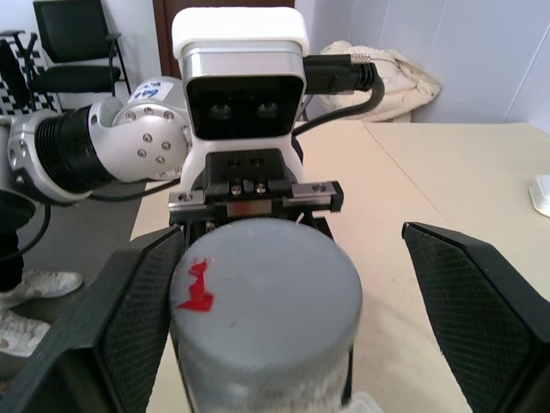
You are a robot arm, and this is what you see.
The estimated depth of the spot at pixel (478, 328) from the camera is seven centimetres.
The scene depth at the spot at pixel (235, 318) is eight centimetres.
Along the camera's viewing axis, the spot at pixel (241, 314) is eight centimetres out.
Between the spot at pixel (204, 227) and the spot at pixel (141, 316), the lens is nearest to the spot at pixel (141, 316).
Measured from the camera, the farther of the spot at pixel (339, 84) and the spot at pixel (112, 275) is the spot at pixel (339, 84).
The distance from the spot at pixel (204, 227) to the spot at pixel (241, 314) is seven centimetres.
